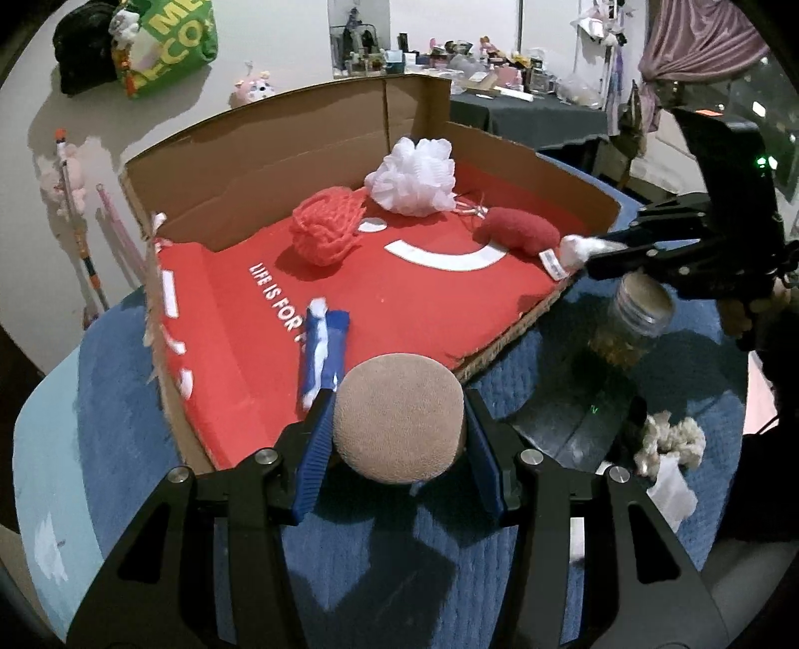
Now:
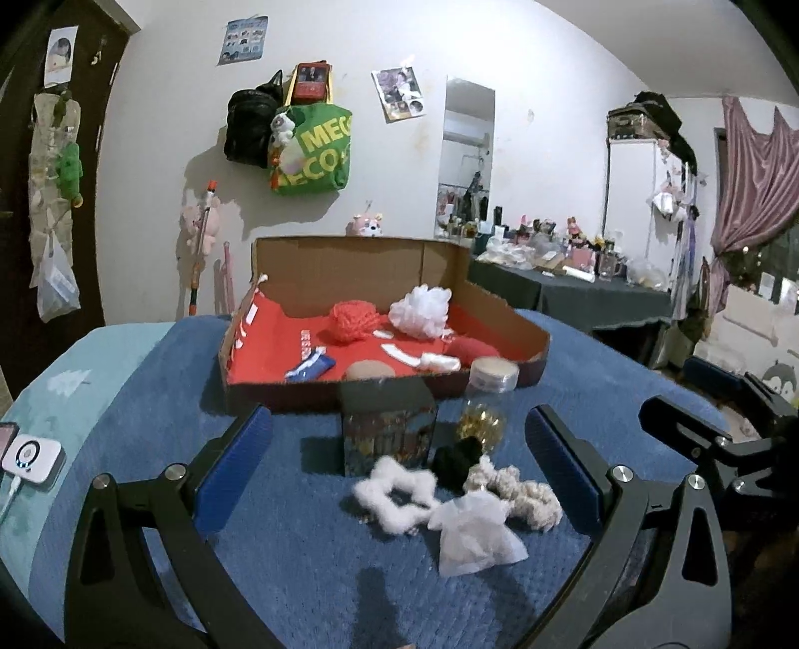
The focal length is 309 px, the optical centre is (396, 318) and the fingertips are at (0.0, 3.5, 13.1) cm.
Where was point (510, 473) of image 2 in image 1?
[664, 419]
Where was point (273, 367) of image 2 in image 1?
[260, 381]
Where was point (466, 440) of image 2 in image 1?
[633, 403]
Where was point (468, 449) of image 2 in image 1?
[638, 417]
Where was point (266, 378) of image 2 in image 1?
[273, 421]
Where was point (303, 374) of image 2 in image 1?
[329, 378]
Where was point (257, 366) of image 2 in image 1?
[238, 402]
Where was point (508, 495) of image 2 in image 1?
[669, 446]
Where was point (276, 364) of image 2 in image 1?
[261, 369]
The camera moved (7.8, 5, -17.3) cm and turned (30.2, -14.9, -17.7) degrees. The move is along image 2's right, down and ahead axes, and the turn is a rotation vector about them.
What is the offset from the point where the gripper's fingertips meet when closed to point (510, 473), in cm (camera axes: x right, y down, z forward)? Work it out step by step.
Same point in image 1: (664, 419)
Lens distortion: too large to triangulate
Estimated depth ≈ 20.0 cm
Right of the camera ≈ 8.5 cm
Down from the camera ≈ 11.6 cm
Offset = (right, down, depth) - fingertips = (8.5, 11.6, 20.0) - (0.0, 3.5, 13.1) = (8.5, 8.1, 6.9) cm
Is that point where the fingertips would close? no
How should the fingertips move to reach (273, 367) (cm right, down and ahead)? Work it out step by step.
Same point in image 1: (260, 381)
Lens distortion: small
Corrected for the turn = (260, 381) rotated by (-30.2, 14.9, 17.7) degrees = (286, 527)
Disparity in y = 527 - 367 = 160 px
Pixels from centre = 527 - 318 = 209 px
Depth = (focal length * move down - pixels from centre * move ahead) / disparity = (309 * 5 - 209 * (-17.3)) / 160 = (1545 - (-3615.7)) / 160 = 5160.7 / 160 = 32.3 cm
Right of the camera ≈ -13.7 cm
Down from the camera ≈ 5.4 cm
Offset = (right, down, depth) - fingertips = (-13.7, 5.4, 32.3) - (0.0, 3.5, 13.1) = (-13.7, 1.9, 19.2) cm
Is that point where the fingertips would close? no
